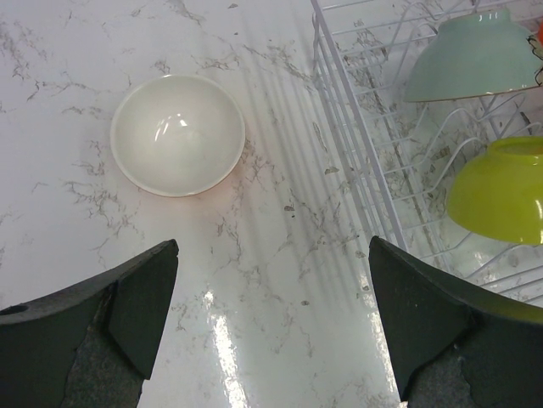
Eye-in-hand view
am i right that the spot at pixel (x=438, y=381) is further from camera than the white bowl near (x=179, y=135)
No
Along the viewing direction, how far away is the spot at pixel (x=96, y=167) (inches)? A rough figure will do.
13 in
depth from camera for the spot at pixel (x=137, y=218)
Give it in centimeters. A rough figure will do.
33 cm
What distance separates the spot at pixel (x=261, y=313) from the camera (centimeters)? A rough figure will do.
32 cm
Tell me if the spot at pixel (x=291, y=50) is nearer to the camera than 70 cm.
Yes
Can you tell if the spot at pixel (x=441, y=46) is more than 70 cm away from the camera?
No
